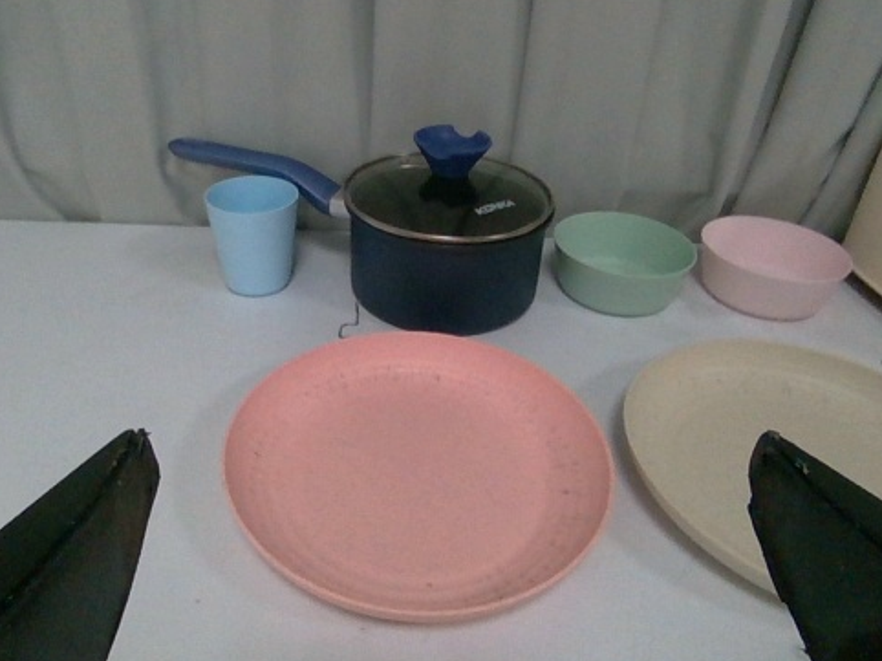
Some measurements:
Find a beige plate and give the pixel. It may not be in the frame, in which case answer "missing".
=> (720,416)
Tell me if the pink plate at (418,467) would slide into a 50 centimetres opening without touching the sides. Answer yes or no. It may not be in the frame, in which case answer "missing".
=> yes
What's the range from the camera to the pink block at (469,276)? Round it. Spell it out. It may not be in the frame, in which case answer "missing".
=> missing
